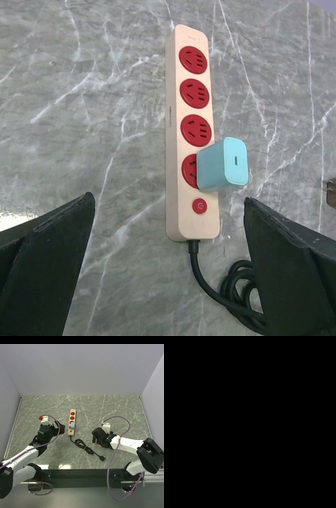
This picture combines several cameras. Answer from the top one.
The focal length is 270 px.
### How far is the beige power strip at (193, 134) from where the picture was taken?
approximately 28.4cm

### I need to know which of the spot at (162, 192) and the teal plug at (222, 164) is farther from the camera.
the spot at (162, 192)

### distance from camera to the spot at (138, 223)?
approximately 26.4cm

### Quick check: how far is the teal plug at (222, 164) from the beige power strip at (193, 134)?
approximately 6.2cm

### How far back from the lens is the spot at (180, 314)?
approximately 25.5cm

### If I drew a straight line from the spot at (138, 223) to the spot at (180, 314), how long would it be?
approximately 9.3cm

### Give me the depth of the spot at (25, 55).
approximately 26.6cm

### i need the depth for the spot at (94, 297)
approximately 23.0cm

